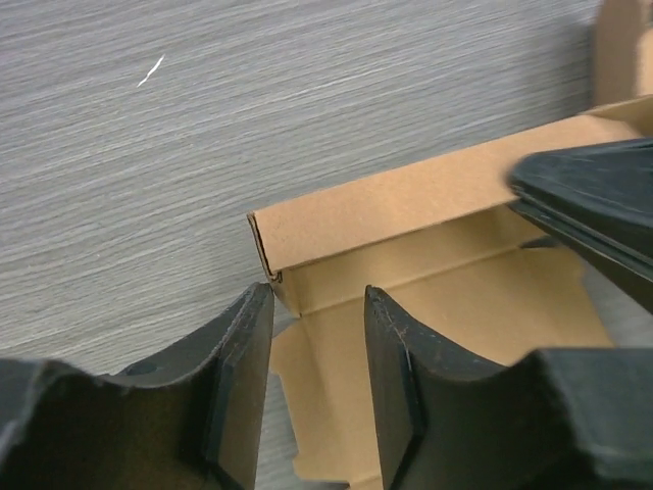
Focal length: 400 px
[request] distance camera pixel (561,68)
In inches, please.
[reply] around 9.4 in
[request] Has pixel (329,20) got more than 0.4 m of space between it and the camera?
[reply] no
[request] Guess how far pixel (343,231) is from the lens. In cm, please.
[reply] around 13.1 cm
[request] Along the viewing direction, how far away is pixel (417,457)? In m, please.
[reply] around 0.072 m
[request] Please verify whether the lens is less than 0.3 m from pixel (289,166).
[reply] yes
